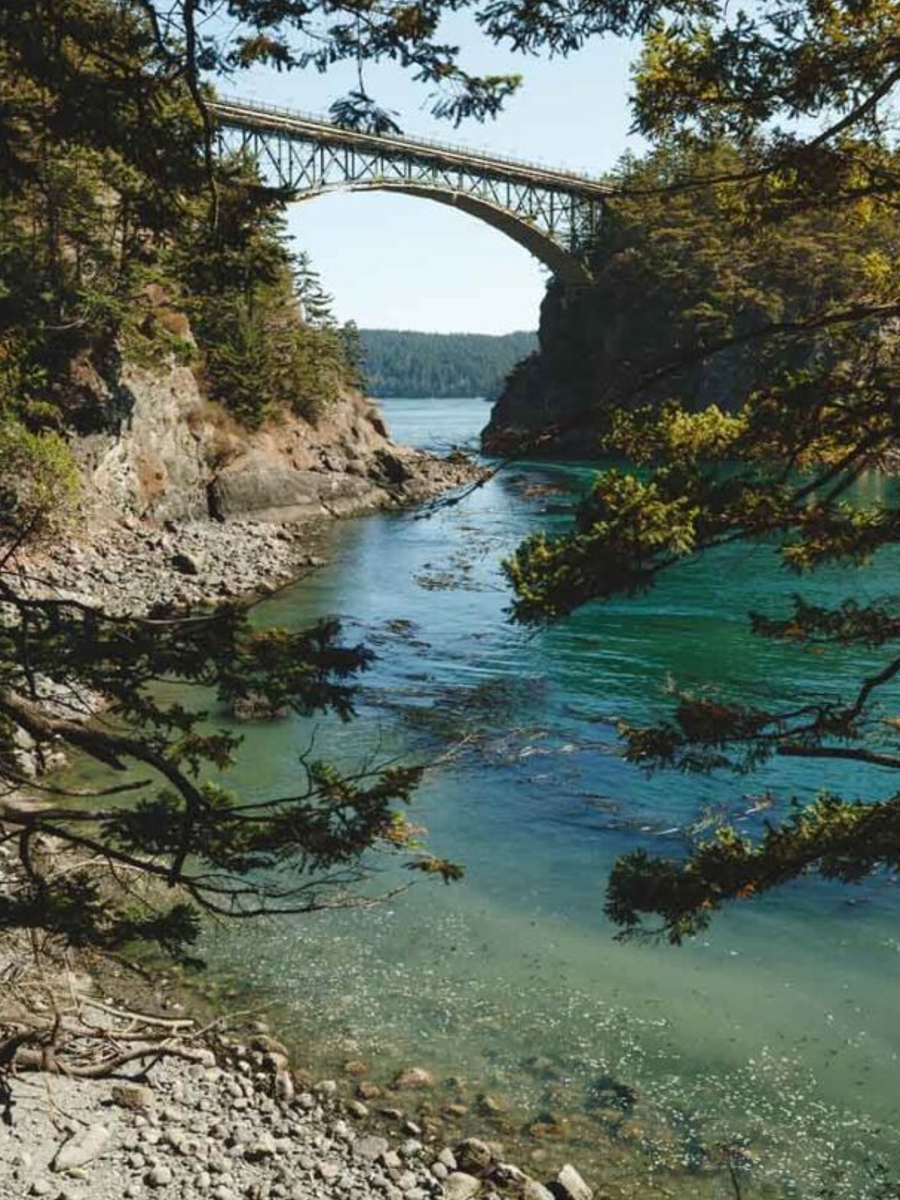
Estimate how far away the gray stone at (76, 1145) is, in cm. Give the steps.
Endpoints: (51, 1169), (108, 1128)
Physical span ≈ 44.2 cm
Span in pixels = sqrt((108 - 51)^2 + (1169 - 1128)^2) = 70 px
Focal length ≈ 1030 px
Distance from the camera = focal length * physical span / span in pixels = 1030 * 44.2 / 70 = 650.4 cm
